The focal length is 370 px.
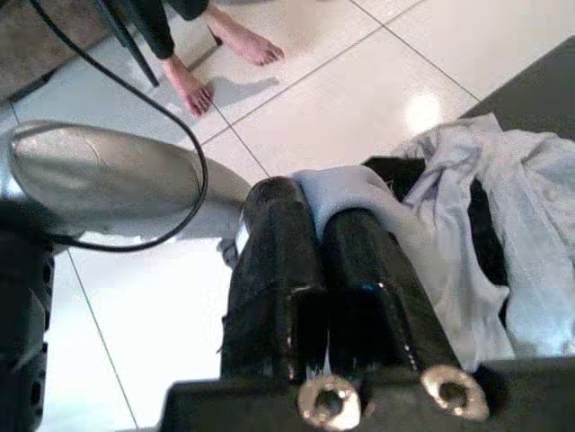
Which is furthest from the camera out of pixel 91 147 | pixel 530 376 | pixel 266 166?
pixel 266 166

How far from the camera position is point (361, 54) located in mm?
1197

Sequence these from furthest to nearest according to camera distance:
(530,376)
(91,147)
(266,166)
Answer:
(266,166)
(91,147)
(530,376)

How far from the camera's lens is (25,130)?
0.242 m

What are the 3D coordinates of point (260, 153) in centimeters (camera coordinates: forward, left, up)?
(112.5, 8.4, 17.9)

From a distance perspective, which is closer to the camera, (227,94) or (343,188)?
(343,188)

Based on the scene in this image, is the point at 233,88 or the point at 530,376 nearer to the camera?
the point at 530,376

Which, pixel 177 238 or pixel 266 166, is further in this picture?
pixel 266 166

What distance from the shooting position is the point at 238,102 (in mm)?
1185

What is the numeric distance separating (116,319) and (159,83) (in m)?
0.805

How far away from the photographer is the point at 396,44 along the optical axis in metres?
1.189

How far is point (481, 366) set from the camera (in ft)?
0.206

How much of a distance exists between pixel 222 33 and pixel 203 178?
898 mm

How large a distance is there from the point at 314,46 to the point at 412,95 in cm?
37.5

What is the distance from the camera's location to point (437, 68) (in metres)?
1.141

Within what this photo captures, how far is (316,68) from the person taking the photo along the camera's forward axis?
1193 millimetres

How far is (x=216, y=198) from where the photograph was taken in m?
0.351

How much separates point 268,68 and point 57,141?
105.9 cm

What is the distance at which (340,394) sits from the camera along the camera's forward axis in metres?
0.063

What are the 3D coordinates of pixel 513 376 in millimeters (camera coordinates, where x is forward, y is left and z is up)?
(61, -39, -28)

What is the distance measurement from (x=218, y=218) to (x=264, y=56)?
0.883 m

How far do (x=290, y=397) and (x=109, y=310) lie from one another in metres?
1.030

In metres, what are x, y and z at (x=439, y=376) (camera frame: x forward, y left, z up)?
(0.062, -0.027, -0.029)
